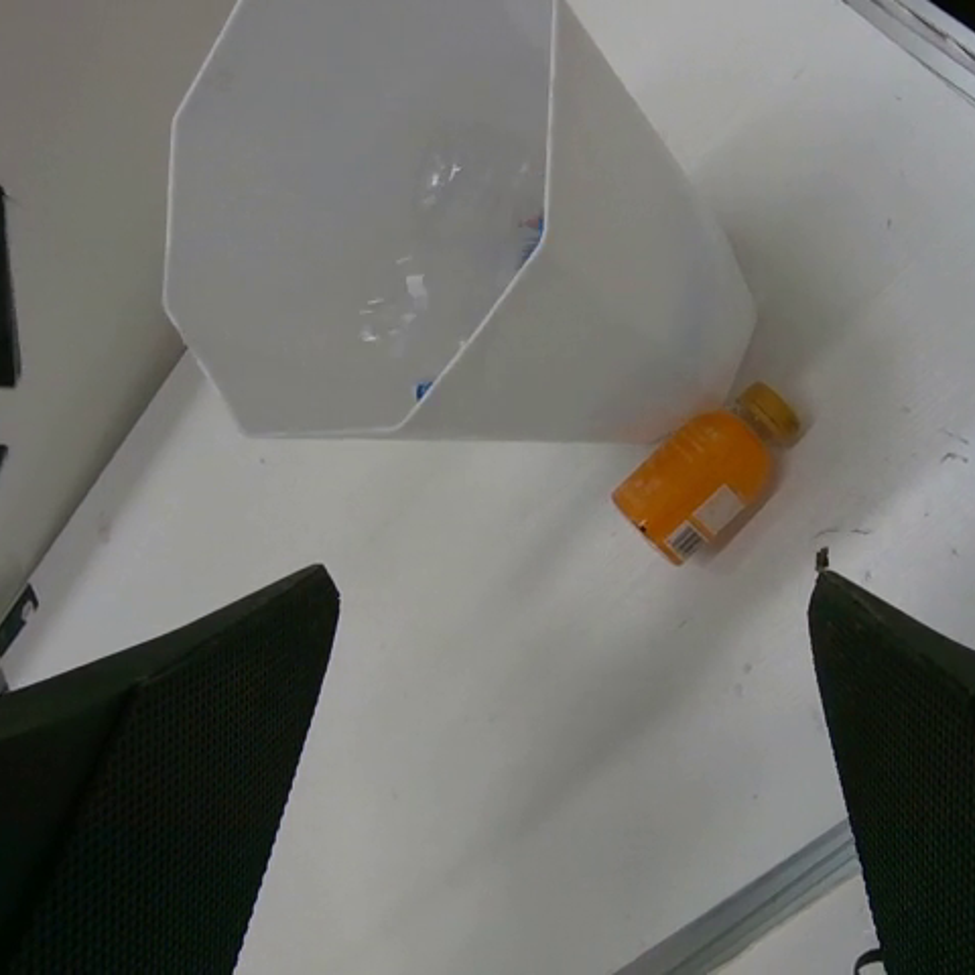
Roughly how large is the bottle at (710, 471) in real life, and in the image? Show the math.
True size: about 11.7 cm
Opposite edges: (641, 532), (787, 406)
Size in pixels = sqrt((787 - 641)^2 + (532 - 406)^2) = 193 px
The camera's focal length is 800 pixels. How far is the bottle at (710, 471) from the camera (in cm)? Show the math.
Depth = focal length * true size / size in pixels = 800 * 11.7 / 193 = 48.5 cm
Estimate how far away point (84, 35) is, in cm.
56.2
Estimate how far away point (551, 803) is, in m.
0.585
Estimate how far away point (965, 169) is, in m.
0.463
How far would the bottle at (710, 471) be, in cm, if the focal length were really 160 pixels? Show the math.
Depth = focal length * true size / size in pixels = 160 * 11.7 / 193 = 9.7 cm
